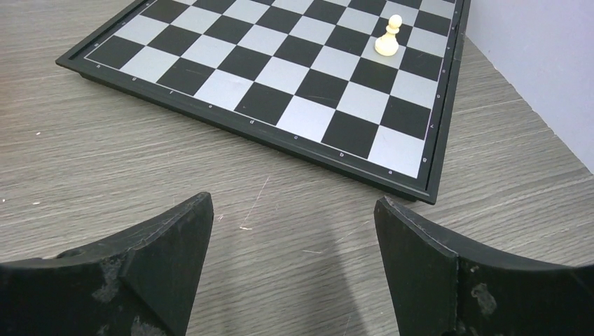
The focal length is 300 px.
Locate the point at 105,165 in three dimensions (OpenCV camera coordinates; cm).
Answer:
(-14.3, -0.3, 22.2)

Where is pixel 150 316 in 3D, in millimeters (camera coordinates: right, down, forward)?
(-44, 44, 89)

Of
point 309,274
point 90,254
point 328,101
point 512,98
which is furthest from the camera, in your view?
point 512,98

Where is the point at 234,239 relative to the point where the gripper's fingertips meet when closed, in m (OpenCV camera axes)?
(-0.039, 0.030, 0.050)

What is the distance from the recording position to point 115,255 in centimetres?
7.5

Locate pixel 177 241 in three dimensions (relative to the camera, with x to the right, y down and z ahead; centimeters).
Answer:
(-4.3, 2.6, 10.7)

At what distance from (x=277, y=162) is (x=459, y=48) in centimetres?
21.5

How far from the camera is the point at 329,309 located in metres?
0.180

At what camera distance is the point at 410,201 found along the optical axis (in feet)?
0.729

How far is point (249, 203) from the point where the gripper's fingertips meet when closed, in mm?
72

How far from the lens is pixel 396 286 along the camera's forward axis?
118 mm

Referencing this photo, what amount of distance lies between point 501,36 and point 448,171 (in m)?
0.192

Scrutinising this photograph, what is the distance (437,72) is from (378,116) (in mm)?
85

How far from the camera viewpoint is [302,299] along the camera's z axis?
0.182m

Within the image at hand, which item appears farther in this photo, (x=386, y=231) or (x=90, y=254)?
(x=386, y=231)

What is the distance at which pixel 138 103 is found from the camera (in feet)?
0.841

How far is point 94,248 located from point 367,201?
0.572ft

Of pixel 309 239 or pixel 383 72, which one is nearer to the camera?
pixel 309 239

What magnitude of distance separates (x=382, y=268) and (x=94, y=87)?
0.278 metres

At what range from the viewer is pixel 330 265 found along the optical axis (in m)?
0.194

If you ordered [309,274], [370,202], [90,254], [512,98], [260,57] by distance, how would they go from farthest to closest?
1. [512,98]
2. [260,57]
3. [370,202]
4. [309,274]
5. [90,254]

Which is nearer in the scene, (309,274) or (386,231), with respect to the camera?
(386,231)

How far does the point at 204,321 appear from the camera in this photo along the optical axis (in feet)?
0.564

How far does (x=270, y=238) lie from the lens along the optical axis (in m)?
0.201

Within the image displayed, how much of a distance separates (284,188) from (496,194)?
16.3 centimetres

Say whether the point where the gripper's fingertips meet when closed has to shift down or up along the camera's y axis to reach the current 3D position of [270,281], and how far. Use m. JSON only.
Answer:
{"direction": "down", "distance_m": 0.053}

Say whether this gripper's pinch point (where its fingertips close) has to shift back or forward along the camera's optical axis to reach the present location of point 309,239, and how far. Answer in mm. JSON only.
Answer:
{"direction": "forward", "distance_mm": 53}
